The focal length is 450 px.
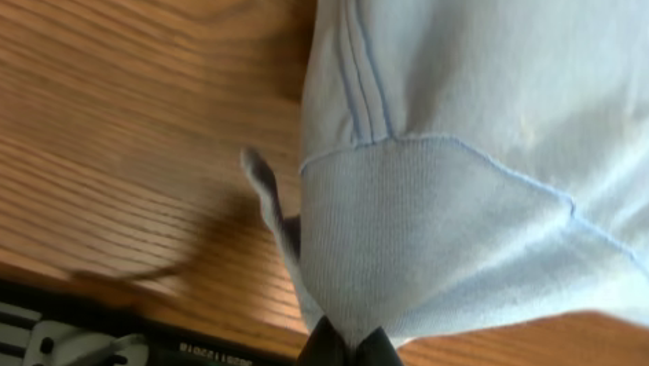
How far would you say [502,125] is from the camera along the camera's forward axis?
25.7 cm

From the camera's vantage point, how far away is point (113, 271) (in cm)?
27.6

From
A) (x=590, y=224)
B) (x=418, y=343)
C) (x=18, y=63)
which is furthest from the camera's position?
(x=418, y=343)

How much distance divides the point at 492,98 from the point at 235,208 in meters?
0.16

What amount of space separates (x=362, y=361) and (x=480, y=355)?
285 millimetres

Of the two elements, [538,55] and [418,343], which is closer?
[538,55]

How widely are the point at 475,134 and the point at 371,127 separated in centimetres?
6.2

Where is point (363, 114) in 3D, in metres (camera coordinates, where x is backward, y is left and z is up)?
(-0.250, -0.022, 0.038)

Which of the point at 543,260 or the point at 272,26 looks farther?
the point at 543,260

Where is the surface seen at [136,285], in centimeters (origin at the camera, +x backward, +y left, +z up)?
(-28.0, 11.4, -6.3)

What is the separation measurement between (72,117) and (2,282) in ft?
0.36

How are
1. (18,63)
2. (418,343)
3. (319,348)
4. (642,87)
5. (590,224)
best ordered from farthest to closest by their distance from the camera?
(418,343), (590,224), (642,87), (18,63), (319,348)

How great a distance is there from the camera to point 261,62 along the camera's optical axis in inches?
9.64

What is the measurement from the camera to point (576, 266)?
283 millimetres

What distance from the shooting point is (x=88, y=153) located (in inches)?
9.97

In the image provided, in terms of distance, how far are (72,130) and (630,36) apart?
32.1cm

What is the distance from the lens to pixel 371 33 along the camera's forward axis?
0.788 feet

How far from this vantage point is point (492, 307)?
281mm

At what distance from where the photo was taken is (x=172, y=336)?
0.27 meters

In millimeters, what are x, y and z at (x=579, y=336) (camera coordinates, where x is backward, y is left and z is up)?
(-320, -191, -115)

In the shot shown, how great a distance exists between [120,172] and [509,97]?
8.92 inches

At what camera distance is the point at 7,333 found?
258mm

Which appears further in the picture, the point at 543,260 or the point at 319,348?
the point at 543,260
